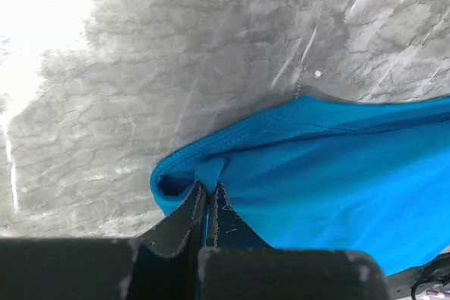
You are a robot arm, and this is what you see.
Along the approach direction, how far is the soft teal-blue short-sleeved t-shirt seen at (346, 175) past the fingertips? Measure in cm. 1.6 cm.
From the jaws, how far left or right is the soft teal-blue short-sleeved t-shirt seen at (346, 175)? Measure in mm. 75 mm to the right.
